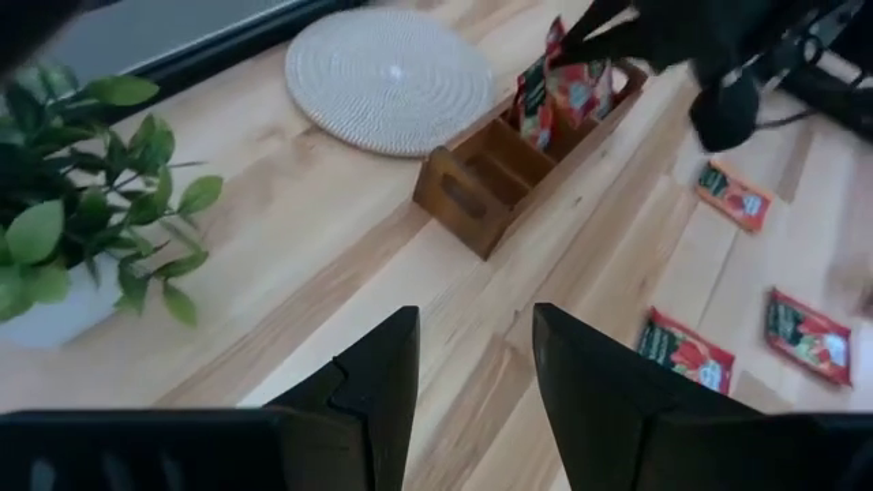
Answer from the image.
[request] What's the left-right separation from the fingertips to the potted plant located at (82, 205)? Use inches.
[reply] I need to move sideways to line up with the potted plant located at (82, 205), and the move is 7 in left.
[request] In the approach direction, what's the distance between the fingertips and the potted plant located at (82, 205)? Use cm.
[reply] Looking down the gripper's axis, the fingertips are behind the potted plant located at (82, 205) by 10 cm.
